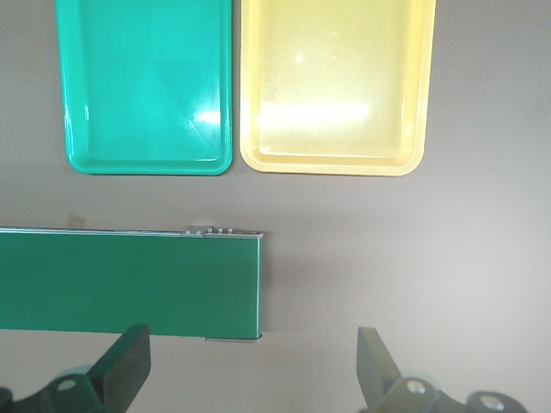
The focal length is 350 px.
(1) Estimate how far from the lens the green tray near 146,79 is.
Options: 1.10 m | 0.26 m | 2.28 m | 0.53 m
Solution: 0.53 m
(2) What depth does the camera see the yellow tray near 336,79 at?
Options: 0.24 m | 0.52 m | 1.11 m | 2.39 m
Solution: 0.52 m
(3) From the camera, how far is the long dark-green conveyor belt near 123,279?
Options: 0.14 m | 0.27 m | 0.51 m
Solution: 0.51 m
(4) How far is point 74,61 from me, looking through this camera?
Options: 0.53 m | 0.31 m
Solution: 0.53 m
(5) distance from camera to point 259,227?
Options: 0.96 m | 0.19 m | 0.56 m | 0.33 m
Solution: 0.56 m
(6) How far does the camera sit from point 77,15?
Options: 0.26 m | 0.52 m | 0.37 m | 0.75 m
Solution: 0.52 m
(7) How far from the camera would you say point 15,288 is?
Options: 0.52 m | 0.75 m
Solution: 0.52 m
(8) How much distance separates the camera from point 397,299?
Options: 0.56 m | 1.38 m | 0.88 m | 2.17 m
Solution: 0.56 m
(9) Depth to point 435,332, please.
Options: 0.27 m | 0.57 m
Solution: 0.57 m
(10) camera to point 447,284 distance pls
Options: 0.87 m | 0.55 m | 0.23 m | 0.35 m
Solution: 0.55 m
